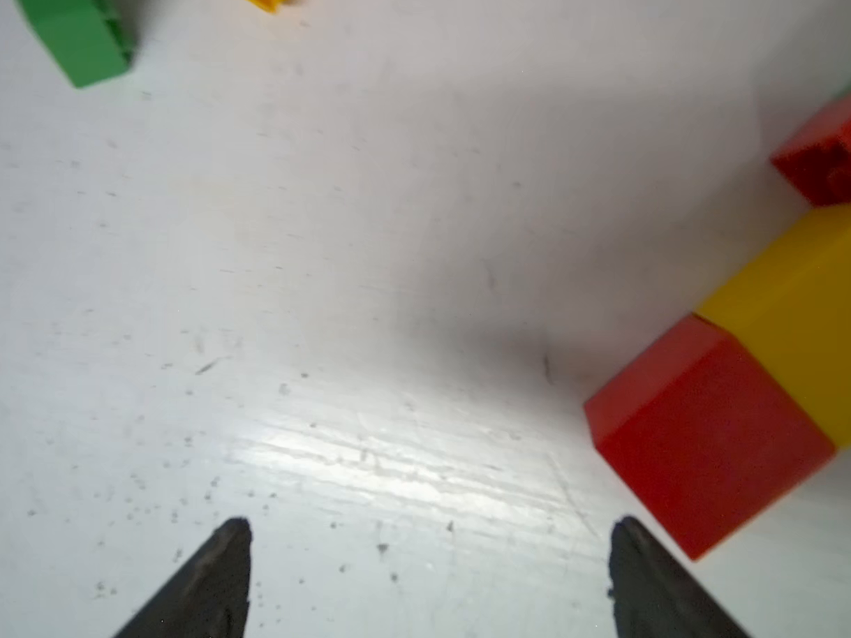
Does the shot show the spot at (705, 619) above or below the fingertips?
below

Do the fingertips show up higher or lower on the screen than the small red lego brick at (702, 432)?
lower

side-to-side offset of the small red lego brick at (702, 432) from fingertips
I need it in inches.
2 right

